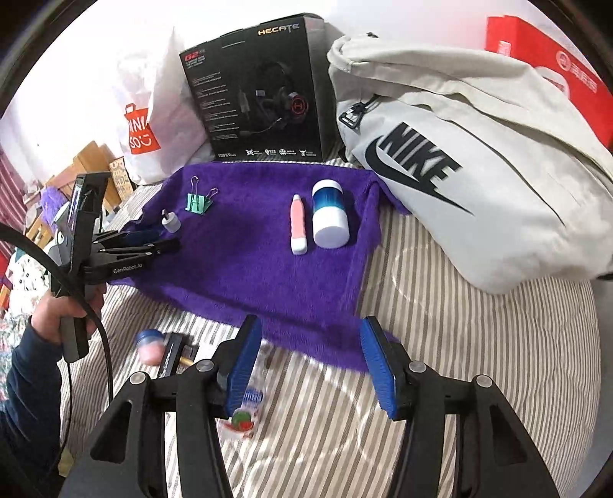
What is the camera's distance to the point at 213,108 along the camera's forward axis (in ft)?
0.989

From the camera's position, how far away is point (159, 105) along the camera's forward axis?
255 millimetres

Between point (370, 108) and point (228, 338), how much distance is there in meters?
0.297

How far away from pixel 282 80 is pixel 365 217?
0.220m

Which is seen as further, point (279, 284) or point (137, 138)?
point (137, 138)

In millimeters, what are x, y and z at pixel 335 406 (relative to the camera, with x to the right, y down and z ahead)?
(19, 116, 162)

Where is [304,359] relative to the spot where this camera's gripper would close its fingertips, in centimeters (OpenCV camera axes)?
(-0.7, 4.8, 5.8)

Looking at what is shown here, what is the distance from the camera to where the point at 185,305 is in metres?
0.212

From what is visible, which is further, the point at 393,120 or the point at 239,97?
the point at 239,97

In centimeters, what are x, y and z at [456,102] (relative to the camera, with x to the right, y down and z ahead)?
(13.5, -14.6, 15.1)

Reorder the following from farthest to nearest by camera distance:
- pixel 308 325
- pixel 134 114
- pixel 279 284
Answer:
pixel 134 114 → pixel 279 284 → pixel 308 325

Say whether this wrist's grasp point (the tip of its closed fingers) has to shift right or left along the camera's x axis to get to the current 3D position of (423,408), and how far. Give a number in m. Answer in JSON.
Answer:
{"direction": "right", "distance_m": 0.032}

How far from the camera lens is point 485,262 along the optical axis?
0.168 m

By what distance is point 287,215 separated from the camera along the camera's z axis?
28.1 cm

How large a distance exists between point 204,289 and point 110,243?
0.151 m

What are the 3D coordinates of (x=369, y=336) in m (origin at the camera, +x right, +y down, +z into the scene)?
(0.026, 0.035, 0.101)

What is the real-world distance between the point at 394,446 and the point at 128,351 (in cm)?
29.7

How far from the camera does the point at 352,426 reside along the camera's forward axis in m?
0.150

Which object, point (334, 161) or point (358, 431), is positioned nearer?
point (358, 431)

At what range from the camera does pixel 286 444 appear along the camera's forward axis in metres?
0.146

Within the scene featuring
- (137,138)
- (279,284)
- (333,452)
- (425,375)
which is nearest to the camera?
(425,375)

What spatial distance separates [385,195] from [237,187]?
0.209 m

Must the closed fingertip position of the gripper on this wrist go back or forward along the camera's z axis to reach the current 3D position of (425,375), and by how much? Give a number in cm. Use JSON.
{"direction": "back", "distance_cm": 6.1}

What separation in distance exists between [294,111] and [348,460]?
0.400 meters

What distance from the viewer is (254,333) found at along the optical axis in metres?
0.101

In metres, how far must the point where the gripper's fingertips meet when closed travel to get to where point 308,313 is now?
0.078

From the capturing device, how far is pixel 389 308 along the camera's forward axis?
8.08 inches
